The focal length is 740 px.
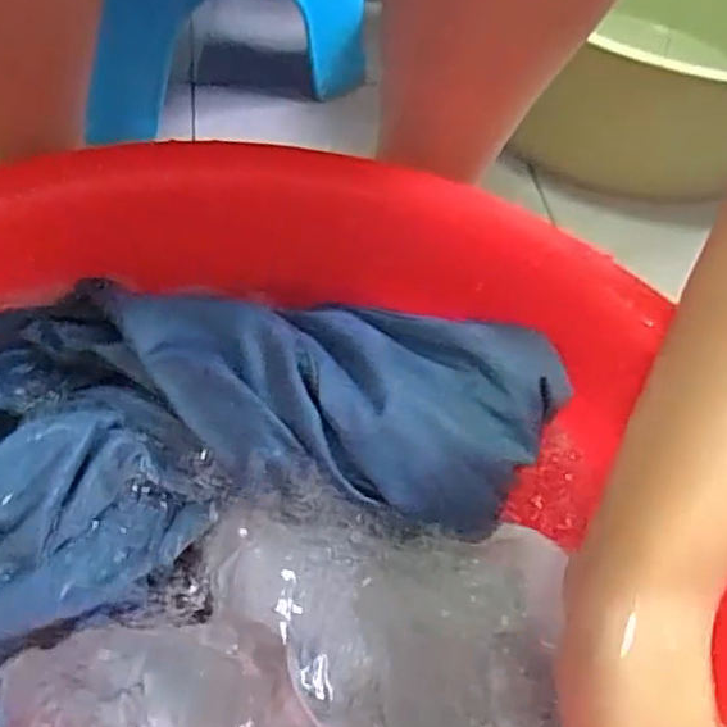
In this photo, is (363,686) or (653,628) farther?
(363,686)

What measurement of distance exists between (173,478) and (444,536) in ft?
0.425

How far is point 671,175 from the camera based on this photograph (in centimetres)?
63.1

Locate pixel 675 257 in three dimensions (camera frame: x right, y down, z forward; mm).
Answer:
(231, -80, 619)

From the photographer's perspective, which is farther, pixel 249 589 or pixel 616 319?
pixel 616 319

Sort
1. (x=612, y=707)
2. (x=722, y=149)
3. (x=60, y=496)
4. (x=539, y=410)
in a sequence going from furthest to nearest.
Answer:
1. (x=722, y=149)
2. (x=539, y=410)
3. (x=60, y=496)
4. (x=612, y=707)

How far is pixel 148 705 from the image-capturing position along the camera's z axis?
12.92 inches

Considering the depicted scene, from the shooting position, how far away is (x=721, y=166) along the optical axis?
604 mm

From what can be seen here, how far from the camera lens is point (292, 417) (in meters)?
0.342

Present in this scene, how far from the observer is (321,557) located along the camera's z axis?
34.3 centimetres

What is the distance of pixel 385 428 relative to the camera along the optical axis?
13.40 inches

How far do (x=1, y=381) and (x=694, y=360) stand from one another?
0.308 meters

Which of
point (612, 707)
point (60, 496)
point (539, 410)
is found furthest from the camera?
point (539, 410)

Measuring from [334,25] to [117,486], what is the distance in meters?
0.501

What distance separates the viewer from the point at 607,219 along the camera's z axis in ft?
2.156

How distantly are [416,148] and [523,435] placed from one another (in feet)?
0.615

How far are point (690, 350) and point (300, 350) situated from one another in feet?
0.524

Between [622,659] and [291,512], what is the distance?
0.146 m

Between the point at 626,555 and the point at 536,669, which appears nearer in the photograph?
the point at 626,555

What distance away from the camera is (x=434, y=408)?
0.351 m

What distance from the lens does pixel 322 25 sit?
0.660 meters

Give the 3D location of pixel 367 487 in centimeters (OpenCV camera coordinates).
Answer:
(0.0, 5.7, 34.1)

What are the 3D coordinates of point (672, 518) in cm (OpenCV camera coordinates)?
(10.5, 5.5, 28.1)
